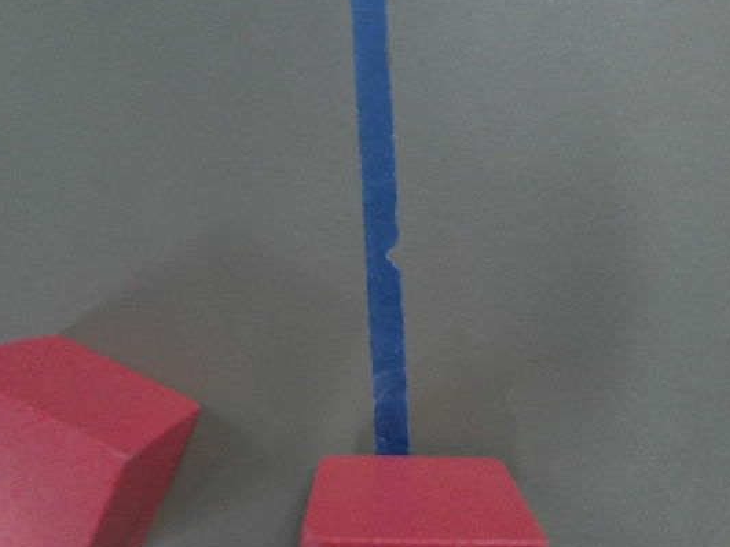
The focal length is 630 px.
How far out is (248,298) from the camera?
0.608 feet

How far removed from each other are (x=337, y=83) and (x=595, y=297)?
96mm

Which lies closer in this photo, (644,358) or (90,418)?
(90,418)

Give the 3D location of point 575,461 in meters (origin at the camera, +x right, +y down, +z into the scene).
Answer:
(0.060, 0.053, 0.181)

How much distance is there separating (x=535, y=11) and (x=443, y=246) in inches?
2.79

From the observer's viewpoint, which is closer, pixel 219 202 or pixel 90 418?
pixel 90 418

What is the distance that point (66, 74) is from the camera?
18.7cm

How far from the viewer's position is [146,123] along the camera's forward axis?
0.609ft

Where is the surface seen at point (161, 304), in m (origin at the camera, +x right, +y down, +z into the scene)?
(-0.060, 0.009, 0.187)

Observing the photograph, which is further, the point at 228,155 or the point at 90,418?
the point at 228,155

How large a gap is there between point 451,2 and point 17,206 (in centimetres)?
14.1

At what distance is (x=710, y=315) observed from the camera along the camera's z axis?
0.582 feet

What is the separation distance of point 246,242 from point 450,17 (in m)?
0.09

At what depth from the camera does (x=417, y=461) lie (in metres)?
0.16

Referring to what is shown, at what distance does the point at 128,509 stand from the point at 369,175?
107 millimetres

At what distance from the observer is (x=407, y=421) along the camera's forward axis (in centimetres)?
18.3

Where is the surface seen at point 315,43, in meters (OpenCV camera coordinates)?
(-0.014, -0.066, 0.182)

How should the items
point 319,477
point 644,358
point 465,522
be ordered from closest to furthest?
point 465,522 < point 319,477 < point 644,358

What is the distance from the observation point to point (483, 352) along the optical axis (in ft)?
0.59

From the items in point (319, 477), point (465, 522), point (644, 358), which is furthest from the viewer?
point (644, 358)

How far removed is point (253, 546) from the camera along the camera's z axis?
18.7 centimetres

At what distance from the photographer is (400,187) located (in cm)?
18.1

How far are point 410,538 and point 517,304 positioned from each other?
80 mm
